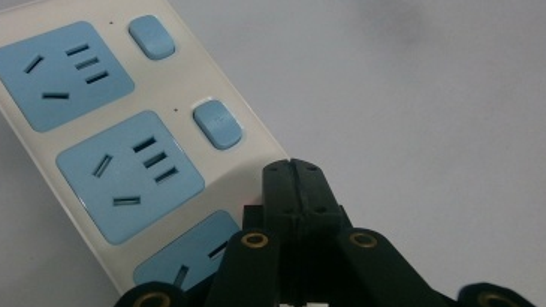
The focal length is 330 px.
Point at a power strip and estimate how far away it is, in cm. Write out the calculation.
Pixel: (127, 138)
Endpoints: (45, 179), (214, 66)
Size in pixels = sqrt((214 - 45)^2 + (179 - 66)^2) = 203 px
Actual size ≈ 6.8 cm
Distance from the camera = focal length * actual size / size in pixels = 330 * 6.8 / 203 = 11.1 cm
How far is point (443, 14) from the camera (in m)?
0.218
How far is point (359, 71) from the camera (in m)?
0.182
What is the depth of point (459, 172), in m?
0.176
